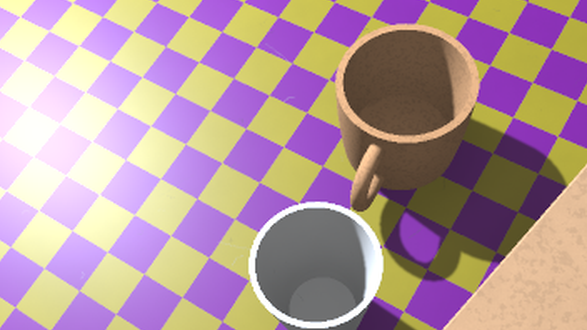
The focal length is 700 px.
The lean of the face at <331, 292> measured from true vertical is 90 deg.
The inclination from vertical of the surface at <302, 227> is 7 deg.
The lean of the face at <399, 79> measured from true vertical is 5 deg.
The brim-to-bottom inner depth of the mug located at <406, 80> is 67mm.
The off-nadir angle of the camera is 28 deg.
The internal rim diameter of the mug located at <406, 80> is 74mm.
